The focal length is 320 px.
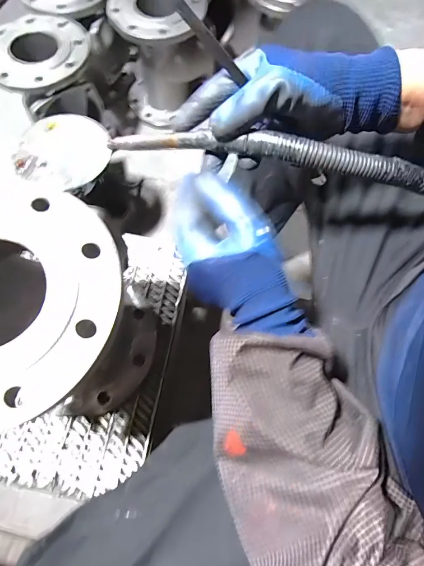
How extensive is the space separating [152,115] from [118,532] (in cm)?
93.9

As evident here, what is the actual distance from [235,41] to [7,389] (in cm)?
120.3

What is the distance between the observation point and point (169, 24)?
691 mm

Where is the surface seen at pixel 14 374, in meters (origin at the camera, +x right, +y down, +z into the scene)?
(-0.150, 0.069, 0.245)

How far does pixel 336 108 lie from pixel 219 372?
9.24 inches

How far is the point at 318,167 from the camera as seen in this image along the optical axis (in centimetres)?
27.4

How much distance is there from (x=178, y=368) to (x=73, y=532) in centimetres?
45.9

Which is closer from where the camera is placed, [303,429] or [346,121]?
[303,429]

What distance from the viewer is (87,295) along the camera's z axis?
0.883ft

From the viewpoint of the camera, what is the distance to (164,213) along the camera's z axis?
820 mm

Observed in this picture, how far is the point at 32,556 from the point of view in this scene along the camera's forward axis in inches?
10.37

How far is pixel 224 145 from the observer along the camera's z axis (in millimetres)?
293

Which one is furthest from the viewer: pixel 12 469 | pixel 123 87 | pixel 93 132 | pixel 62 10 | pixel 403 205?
pixel 123 87

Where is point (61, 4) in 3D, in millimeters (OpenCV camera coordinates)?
(-325, -600, 700)

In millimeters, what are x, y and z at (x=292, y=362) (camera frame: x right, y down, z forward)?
(60, 59, 242)

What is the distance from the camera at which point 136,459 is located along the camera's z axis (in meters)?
0.445

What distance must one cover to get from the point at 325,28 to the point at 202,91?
0.751 ft

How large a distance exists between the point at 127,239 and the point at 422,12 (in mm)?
1426

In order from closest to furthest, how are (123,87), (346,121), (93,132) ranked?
1. (346,121)
2. (93,132)
3. (123,87)

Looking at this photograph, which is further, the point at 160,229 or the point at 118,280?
the point at 160,229

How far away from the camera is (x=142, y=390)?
0.477 meters

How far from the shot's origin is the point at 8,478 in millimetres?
426
